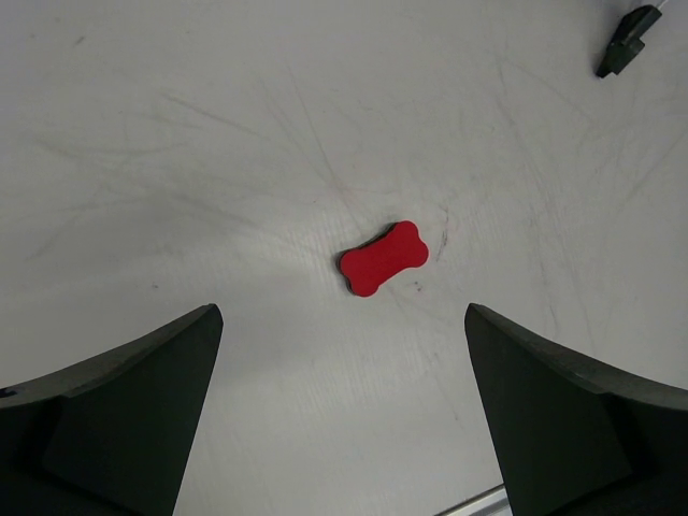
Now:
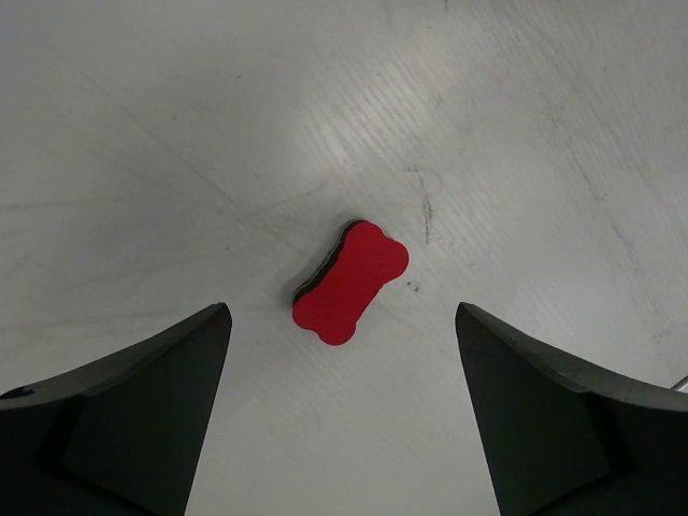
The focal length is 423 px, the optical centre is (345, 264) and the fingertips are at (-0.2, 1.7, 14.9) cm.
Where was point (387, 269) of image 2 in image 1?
[412, 258]
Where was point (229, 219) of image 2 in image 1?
[324, 184]
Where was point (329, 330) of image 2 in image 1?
[359, 283]
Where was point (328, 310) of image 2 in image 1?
[364, 268]
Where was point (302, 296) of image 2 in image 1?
[350, 251]
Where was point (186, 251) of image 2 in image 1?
[288, 190]
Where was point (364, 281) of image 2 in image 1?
[394, 259]
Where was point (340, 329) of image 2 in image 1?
[366, 285]
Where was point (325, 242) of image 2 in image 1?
[375, 228]
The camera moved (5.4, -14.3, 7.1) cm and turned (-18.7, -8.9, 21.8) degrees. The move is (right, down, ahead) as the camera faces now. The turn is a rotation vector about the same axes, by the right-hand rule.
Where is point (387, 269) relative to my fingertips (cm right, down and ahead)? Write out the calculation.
In image 1: (412, 258)
Lens distortion: small
Corrected for the turn = (412, 258) rotated by (18.7, 8.9, -21.8) degrees = (452, 73)
Shift in y = 73 - 269 = -196 px
Pixels from centre = 73 - 264 = -191 px
Depth = (focal length * move down - pixels from centre * move ahead) / shift = (423 * (-14.3) - (-191) * 7.1) / (-196) = (-6048.9 - (-1356.1)) / (-196) = -4692.8 / (-196) = 23.9 cm
Right of the camera = (x - centre x) * depth / focal length = (387 - 345) * 23.9 / 423 = 2.4 cm
Down from the camera = (y - centre y) * depth / focal length = (269 - 264) * 23.9 / 423 = 0.3 cm
From the fingertips = (right, down, depth) - fingertips = (2.4, 0.3, 23.9) - (-0.2, 1.7, 14.9) = (2.6, -1.4, 9.0) cm
Is that point where the fingertips would close? no
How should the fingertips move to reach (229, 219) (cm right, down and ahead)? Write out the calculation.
In image 1: (324, 184)
Lens distortion: small
Corrected for the turn = (324, 184) rotated by (18.7, 8.9, -21.8) degrees = (330, 32)
Shift in y = 32 - 219 = -187 px
Pixels from centre = 32 - 264 = -232 px
Depth = (focal length * move down - pixels from centre * move ahead) / shift = (423 * (-14.3) - (-232) * 7.1) / (-187) = (-6048.9 - (-1647.2)) / (-187) = -4401.7 / (-187) = 23.5 cm
Right of the camera = (x - centre x) * depth / focal length = (229 - 345) * 23.5 / 423 = -6.4 cm
Down from the camera = (y - centre y) * depth / focal length = (219 - 264) * 23.5 / 423 = -2.5 cm
From the fingertips = (right, down, depth) - fingertips = (-6.4, -2.5, 23.5) - (-0.2, 1.7, 14.9) = (-6.2, -4.2, 8.6) cm
Is that point where the fingertips would close? no
